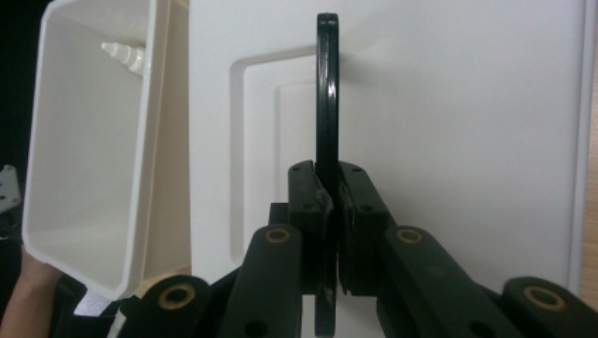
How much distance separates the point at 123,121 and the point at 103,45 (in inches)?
3.34

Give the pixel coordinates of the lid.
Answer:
(457, 141)

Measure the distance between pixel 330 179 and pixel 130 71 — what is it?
0.353 meters

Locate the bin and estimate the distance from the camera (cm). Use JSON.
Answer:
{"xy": [86, 175], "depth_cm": 33.6}

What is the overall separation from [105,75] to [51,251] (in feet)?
0.624

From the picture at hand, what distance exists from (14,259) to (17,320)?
89 millimetres

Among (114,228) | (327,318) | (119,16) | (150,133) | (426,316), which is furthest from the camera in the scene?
(114,228)

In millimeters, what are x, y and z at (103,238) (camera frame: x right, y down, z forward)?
(-208, 74, 327)

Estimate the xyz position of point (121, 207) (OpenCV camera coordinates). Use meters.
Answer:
(-0.209, 0.045, 0.363)

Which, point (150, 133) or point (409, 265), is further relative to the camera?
point (150, 133)

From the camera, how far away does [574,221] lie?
10.6 centimetres

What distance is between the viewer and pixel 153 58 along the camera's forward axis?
20.4 cm

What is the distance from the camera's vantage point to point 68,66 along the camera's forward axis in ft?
1.020

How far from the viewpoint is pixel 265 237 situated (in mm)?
74

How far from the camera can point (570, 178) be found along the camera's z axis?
10.8 cm

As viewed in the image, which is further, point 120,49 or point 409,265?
point 120,49

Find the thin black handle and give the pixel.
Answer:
[325,85]

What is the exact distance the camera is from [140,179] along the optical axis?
0.205 metres

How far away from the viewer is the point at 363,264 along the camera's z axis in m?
0.079

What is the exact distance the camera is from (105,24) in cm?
30.7
